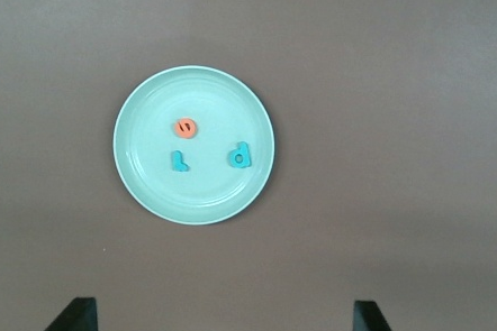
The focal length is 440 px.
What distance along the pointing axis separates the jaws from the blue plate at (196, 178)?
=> 40.1 centimeters
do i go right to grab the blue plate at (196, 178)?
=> no
